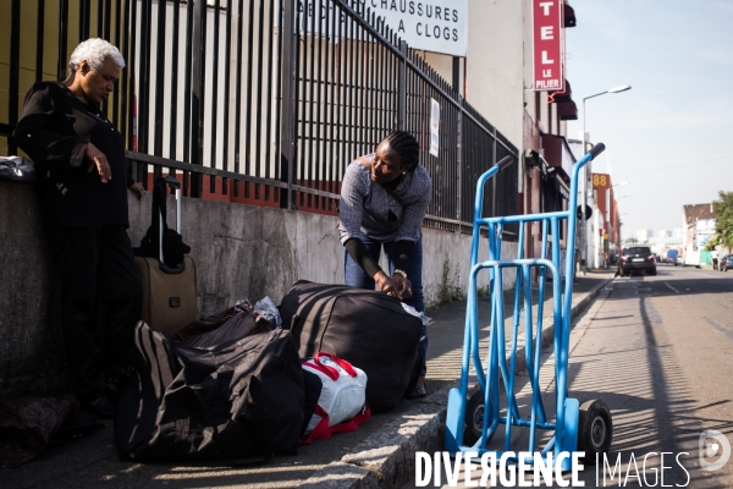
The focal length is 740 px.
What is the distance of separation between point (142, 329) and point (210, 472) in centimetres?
69

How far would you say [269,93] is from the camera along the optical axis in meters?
6.03

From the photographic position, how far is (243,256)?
217 inches

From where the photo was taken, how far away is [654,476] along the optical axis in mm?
3344

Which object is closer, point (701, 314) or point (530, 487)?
point (530, 487)

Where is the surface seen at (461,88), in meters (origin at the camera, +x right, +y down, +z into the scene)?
(2.62, -4.30, 20.45)

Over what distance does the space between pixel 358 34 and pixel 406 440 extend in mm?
5364

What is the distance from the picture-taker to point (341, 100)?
7.43 metres

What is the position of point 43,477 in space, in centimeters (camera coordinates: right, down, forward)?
(-121, 87, 277)

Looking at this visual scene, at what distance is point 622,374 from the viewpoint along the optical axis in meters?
6.13

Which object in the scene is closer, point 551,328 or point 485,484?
point 485,484

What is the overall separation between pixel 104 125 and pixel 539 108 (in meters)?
23.9

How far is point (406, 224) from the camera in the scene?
4.55m

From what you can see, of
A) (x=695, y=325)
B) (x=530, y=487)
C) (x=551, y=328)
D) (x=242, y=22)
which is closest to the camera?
(x=530, y=487)

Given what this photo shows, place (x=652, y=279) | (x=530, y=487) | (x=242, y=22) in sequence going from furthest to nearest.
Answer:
(x=652, y=279) → (x=242, y=22) → (x=530, y=487)

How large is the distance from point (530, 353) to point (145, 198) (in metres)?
2.39

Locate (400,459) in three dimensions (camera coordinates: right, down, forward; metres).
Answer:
(0.15, 0.96, 3.31)

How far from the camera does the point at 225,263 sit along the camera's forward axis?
527cm

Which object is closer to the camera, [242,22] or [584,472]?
[584,472]

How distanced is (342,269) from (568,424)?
431 cm

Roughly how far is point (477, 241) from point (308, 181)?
330 centimetres

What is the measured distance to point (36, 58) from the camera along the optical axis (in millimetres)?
3916

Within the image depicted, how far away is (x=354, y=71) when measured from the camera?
7.70 meters
